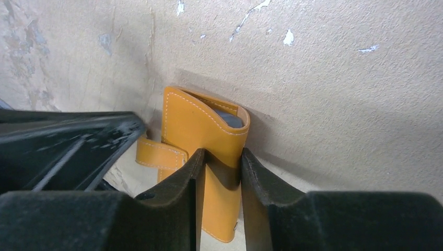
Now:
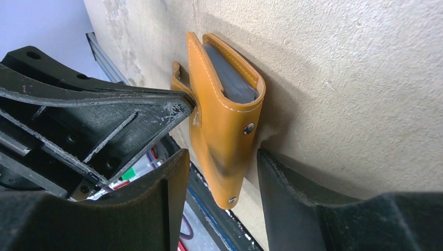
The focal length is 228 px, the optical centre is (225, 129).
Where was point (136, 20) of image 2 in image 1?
[62, 61]
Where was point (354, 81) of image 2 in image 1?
[284, 114]
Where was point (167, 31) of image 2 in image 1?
[110, 74]
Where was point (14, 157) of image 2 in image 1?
out of view
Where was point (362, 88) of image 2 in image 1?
[290, 118]
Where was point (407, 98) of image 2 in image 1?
[315, 123]
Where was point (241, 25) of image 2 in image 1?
[196, 75]
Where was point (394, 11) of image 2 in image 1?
[303, 76]
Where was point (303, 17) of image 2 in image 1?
[248, 74]
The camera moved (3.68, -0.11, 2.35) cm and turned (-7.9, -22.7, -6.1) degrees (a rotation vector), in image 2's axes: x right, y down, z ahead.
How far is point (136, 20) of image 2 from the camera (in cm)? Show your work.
Match in image 1: (62, 61)
Lens distortion: small
Without the rotation = (62, 61) rotated by (7.9, 22.7, 6.1) degrees = (177, 29)
Shift in x = 177 - 136 = 41 px
Pixels from centre = 177 - 225 = -48 px
Depth = (focal length * move right - pixels from centre * move ahead) / shift = (228 * 3.68 - (-48) * 2.35) / 41 = (839.04 - (-112.8)) / 41 = 951.84 / 41 = 23.2 cm
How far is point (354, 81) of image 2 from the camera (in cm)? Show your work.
Match in image 1: (284, 114)
Lens distortion: small
Without the rotation = (284, 114) rotated by (7.9, 22.7, 6.1) degrees = (404, 88)
Shift in x = 404 - 354 = 50 px
Pixels from centre = 404 - 225 = 179 px
Depth = (focal length * move right - pixels from centre * move ahead) / shift = (228 * 3.68 - 179 * 2.35) / 50 = (839.04 - 420.65) / 50 = 418.39 / 50 = 8.4 cm
